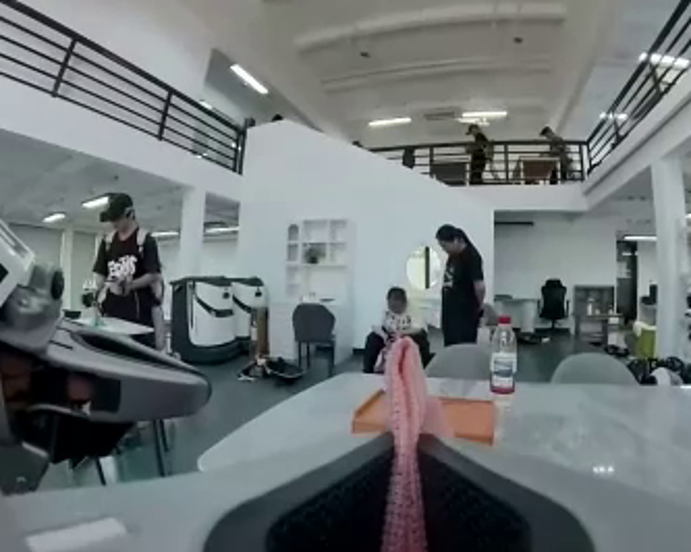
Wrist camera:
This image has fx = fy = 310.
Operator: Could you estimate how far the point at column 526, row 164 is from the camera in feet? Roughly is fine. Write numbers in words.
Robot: sixteen feet
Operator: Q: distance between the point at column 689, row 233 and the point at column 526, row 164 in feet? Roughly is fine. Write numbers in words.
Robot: eleven feet
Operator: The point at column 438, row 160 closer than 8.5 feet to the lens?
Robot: no
